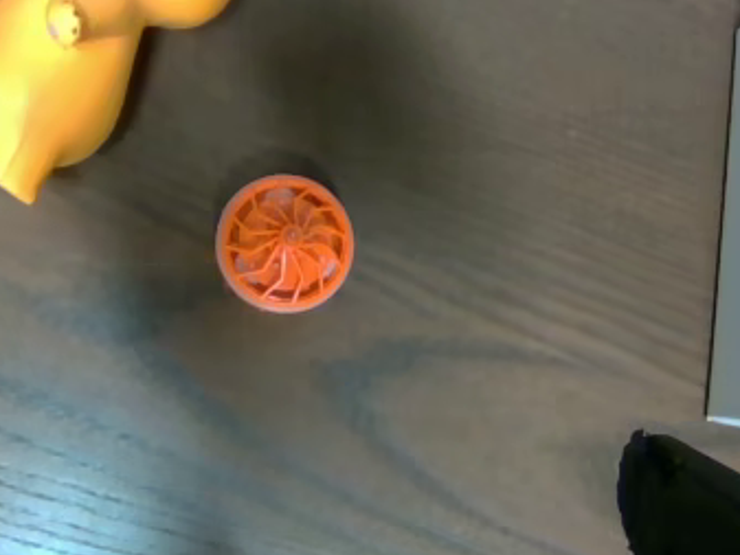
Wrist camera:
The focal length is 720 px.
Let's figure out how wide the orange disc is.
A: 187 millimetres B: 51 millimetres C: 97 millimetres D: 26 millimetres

B

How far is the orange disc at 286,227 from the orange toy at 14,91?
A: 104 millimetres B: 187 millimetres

A

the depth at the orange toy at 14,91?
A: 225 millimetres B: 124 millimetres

A

